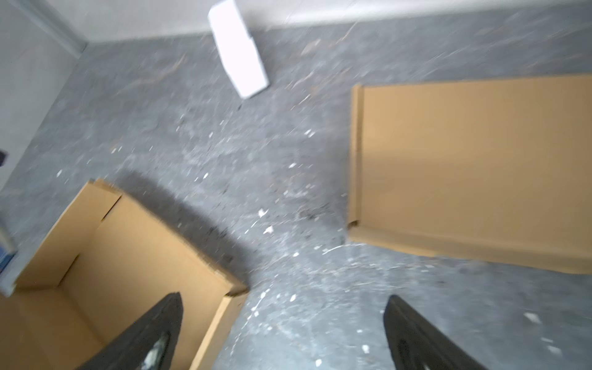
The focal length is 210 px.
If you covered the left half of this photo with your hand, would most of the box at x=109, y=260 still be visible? no
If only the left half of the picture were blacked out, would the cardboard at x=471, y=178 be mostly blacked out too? no
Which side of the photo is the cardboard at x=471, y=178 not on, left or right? left
